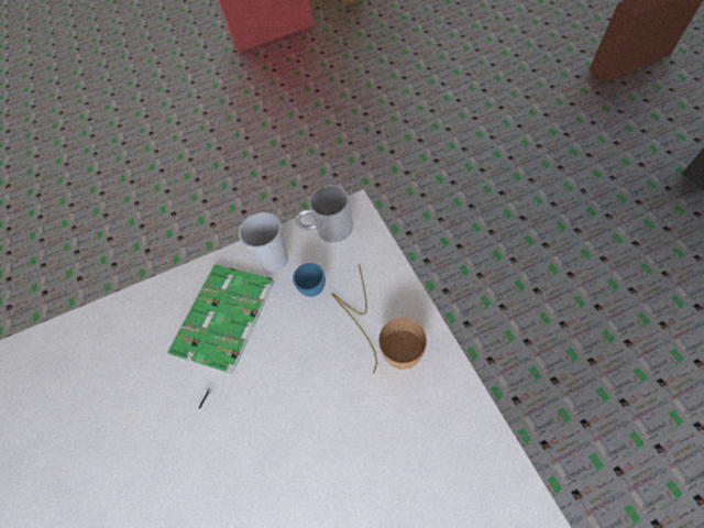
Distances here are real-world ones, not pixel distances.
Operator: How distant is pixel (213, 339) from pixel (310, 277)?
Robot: approx. 218 mm
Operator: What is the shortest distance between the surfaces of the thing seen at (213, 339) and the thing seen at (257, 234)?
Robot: approx. 18 mm
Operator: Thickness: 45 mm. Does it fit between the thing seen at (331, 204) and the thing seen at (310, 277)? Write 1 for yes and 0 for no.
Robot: 1
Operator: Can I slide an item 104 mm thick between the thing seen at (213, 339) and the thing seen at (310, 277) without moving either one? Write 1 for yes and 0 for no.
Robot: 0
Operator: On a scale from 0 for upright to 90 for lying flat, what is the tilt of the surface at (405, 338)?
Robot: approx. 89°
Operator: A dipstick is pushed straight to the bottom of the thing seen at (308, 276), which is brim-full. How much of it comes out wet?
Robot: approx. 44 mm
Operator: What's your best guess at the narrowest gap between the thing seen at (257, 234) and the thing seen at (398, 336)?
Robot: approx. 250 mm
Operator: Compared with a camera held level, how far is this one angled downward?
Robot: approx. 60°
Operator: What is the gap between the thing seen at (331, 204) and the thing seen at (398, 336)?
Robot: approx. 228 mm
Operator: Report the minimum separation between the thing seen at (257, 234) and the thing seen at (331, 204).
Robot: approx. 42 mm
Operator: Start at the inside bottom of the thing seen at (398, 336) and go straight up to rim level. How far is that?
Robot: approx. 48 mm
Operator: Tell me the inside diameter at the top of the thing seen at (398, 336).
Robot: approx. 80 mm
